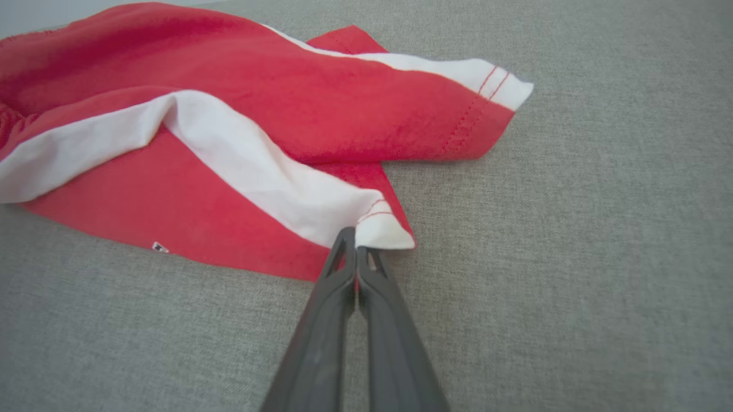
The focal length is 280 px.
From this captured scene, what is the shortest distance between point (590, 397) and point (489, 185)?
0.083 metres

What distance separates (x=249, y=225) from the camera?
109 millimetres

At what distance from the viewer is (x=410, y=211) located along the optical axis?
0.121m

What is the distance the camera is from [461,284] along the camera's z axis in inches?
4.17

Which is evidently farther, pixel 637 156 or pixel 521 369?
pixel 637 156

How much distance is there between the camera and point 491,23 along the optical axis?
0.185 m

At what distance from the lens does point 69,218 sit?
0.129 metres

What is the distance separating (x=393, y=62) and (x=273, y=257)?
99mm

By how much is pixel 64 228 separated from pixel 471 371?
0.205m

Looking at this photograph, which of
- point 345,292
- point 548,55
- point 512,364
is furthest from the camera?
point 548,55

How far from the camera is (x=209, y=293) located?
115 mm

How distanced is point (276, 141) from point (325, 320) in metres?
0.086

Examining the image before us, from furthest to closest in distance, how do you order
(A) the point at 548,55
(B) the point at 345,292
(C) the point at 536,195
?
(A) the point at 548,55, (C) the point at 536,195, (B) the point at 345,292

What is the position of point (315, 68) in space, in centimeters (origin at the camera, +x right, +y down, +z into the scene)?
(-2.4, -6.4, 13.2)

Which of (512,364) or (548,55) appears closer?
(512,364)

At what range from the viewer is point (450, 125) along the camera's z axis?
4.37 inches

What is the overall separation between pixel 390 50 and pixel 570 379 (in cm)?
18.8

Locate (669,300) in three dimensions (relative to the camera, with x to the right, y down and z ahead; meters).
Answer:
(0.110, 0.035, 0.096)

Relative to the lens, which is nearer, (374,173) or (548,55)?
(374,173)

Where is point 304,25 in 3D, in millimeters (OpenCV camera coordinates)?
(-46, -136, 209)

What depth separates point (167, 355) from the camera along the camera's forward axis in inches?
4.25

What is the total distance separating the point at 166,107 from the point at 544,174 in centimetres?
17.1

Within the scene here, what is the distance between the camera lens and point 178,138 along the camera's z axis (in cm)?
12.7
